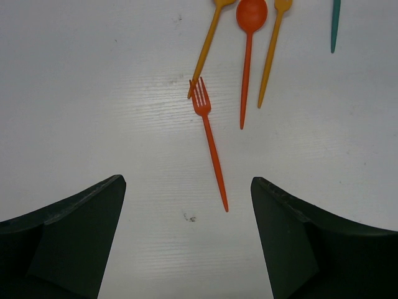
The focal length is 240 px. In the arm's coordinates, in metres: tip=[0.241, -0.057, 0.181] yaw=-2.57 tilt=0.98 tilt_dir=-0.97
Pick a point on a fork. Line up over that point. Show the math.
Fork: at (210, 143)
Spot straight below the gripper: (198, 179)
Gap right in the picture ≈ 0.015 m
Gap up in the picture ≈ 0.046 m
Picture right, in the arm's axes = (cos(yaw), sin(yaw)) = (cos(-2.57), sin(-2.57)) = (-0.841, -0.541)
Picture up, in the arm's axes = (-sin(yaw), cos(yaw)) = (0.541, -0.841)
Move = gap right × picture right + gap up × picture up = 0.015 × (-0.841, -0.541) + 0.046 × (0.541, -0.841) = (0.012, -0.047) m
Target = tip + move = (0.241, -0.057) + (0.012, -0.047) = (0.253, -0.104) m
Length of the move = √(0.012² + (-0.047)²) = 0.049 m
Lined up before the move (within 0.02 m)? 0.049 ≥ 0.02, so no
